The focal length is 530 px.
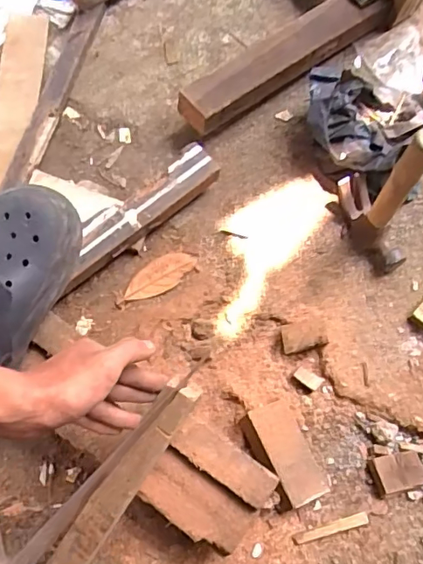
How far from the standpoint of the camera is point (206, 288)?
2.294 ft

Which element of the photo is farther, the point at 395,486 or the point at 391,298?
the point at 391,298

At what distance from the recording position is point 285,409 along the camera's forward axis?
24.83 inches

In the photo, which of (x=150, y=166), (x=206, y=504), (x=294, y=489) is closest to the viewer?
(x=206, y=504)

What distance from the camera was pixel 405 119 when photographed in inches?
29.65

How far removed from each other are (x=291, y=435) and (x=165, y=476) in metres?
0.165

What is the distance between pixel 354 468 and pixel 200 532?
0.216 meters

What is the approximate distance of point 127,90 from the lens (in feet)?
2.687

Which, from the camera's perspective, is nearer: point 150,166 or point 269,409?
point 269,409

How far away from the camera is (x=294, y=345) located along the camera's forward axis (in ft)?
2.161

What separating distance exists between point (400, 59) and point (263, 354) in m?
0.505

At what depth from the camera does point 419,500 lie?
60.1cm

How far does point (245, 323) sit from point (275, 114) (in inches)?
12.69

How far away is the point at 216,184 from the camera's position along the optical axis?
756 mm

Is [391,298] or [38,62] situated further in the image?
[38,62]

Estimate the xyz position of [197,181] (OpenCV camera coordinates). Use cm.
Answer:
(-1.8, -13.0, 69.9)

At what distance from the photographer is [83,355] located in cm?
40.1

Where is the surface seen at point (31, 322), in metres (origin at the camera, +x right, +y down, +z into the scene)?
(-0.186, 0.042, 0.537)

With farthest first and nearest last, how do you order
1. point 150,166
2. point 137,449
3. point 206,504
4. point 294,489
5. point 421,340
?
1. point 150,166
2. point 421,340
3. point 294,489
4. point 206,504
5. point 137,449

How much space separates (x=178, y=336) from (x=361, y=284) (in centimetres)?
24.8

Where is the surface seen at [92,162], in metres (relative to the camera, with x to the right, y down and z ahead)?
(-0.172, -0.171, 0.770)

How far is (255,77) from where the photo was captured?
0.732 meters

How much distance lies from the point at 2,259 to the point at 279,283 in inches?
13.46
